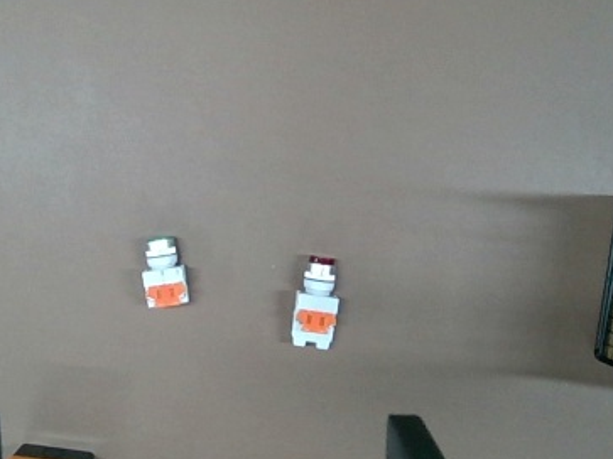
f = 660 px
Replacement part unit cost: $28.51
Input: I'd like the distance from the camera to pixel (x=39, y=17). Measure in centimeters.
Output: 58.2
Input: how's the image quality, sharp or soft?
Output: It's a bit soft and grainy, with fairly dim lighting.
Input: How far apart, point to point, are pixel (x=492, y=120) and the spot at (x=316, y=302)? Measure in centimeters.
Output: 24.0
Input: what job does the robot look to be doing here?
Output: Probably picking up small parts
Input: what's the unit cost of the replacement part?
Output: $28.51
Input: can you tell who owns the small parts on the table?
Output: No, the photo doesn't show who owns them.
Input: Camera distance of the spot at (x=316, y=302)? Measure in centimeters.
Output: 59.2
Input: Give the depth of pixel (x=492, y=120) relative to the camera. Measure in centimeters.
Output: 63.4
